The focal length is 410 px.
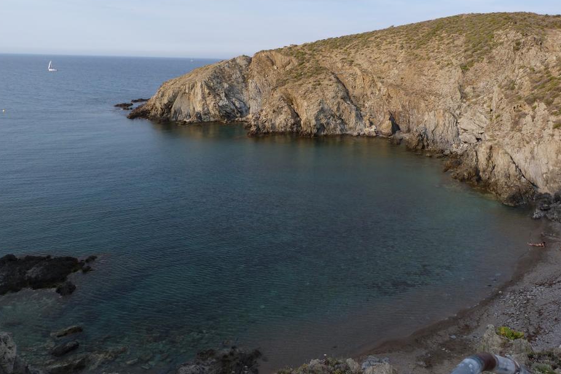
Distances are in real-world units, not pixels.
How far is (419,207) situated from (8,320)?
38443 mm

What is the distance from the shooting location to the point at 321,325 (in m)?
26.5

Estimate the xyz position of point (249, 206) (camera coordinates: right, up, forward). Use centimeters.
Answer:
(-352, -222, 4606)

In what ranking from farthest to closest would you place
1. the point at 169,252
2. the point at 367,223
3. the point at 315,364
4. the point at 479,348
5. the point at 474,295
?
the point at 367,223 → the point at 169,252 → the point at 474,295 → the point at 479,348 → the point at 315,364

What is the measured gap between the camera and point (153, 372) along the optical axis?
22526 mm

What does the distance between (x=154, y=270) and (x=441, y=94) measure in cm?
6209

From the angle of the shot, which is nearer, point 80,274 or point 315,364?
point 315,364

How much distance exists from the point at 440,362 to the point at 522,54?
2529 inches

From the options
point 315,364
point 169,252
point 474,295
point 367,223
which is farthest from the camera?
point 367,223

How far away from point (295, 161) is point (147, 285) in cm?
3922

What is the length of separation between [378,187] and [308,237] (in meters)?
17.7

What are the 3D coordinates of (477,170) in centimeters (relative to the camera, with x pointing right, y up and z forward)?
(2588, 217, 5330)

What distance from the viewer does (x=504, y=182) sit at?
48.4 meters

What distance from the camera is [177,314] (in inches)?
1073

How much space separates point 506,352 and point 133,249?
94.6 feet

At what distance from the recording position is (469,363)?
394 centimetres

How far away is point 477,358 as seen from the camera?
4.06 meters

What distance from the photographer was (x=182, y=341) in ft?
81.6

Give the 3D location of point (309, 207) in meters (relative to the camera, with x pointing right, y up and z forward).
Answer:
(3.27, -2.31, 46.27)

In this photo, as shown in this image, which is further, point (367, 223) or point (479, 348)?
point (367, 223)

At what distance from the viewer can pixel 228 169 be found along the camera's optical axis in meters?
60.6

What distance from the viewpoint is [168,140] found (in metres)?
77.9

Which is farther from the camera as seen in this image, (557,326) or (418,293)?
(418,293)
